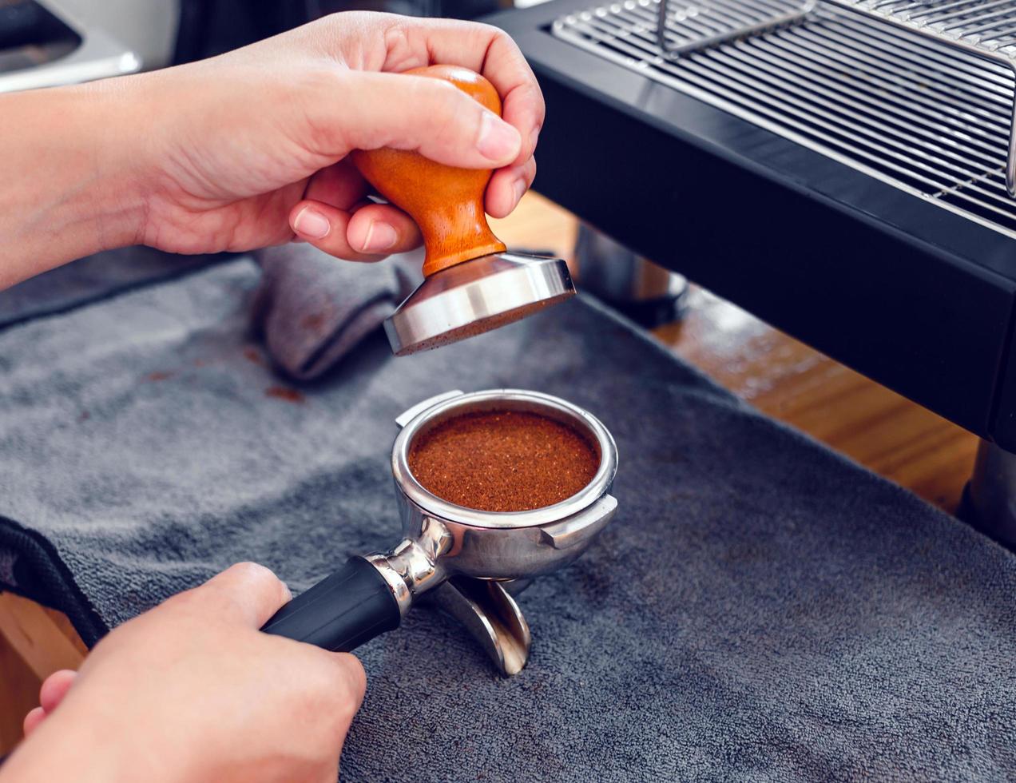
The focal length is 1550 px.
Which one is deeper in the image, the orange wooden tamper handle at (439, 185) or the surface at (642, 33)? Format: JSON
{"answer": "surface at (642, 33)"}
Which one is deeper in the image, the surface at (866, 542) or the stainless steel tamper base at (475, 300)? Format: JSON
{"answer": "surface at (866, 542)"}
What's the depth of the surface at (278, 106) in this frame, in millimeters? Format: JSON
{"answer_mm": 497}
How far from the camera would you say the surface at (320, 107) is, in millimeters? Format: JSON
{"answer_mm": 486}
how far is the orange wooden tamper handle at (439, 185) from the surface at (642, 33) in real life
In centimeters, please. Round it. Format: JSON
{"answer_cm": 21}
